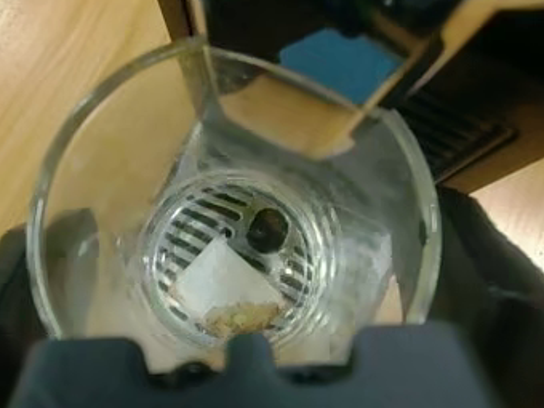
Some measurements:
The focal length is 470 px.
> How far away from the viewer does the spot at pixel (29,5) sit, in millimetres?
roughly 207 millimetres
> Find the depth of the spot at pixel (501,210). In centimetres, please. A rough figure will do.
roughly 20 centimetres
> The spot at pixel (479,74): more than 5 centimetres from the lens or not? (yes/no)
yes
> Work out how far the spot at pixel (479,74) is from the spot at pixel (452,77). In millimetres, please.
roughly 5 millimetres
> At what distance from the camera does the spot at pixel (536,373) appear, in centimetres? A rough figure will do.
roughly 8 centimetres
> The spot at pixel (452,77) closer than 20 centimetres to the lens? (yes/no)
yes
